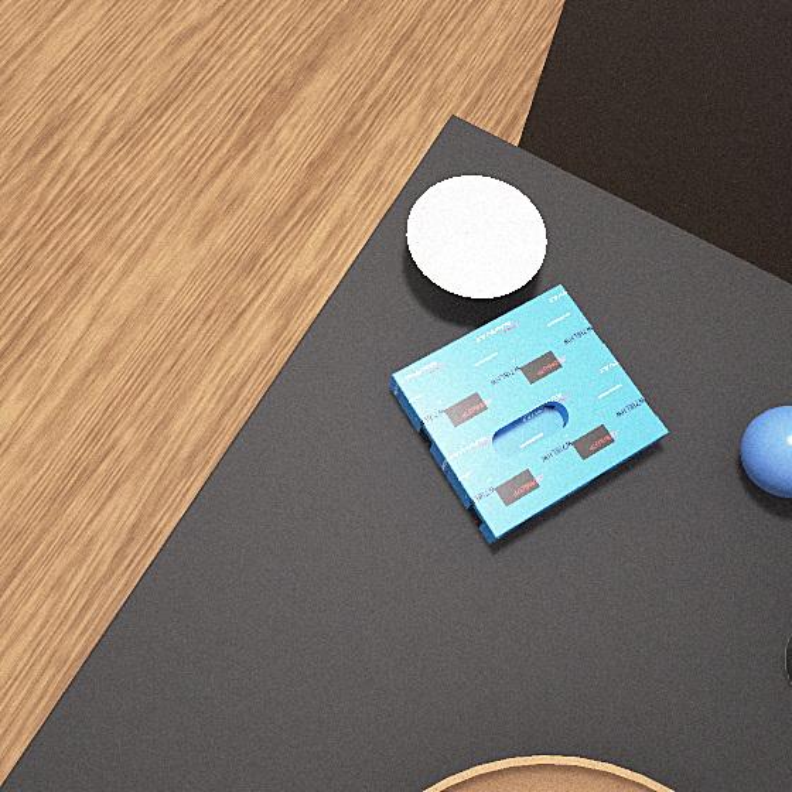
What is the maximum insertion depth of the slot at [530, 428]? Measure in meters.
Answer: 0.013
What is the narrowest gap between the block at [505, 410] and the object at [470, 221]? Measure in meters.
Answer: 0.013
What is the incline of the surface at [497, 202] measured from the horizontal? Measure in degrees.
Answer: 60
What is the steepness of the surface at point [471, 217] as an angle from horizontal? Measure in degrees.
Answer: 58
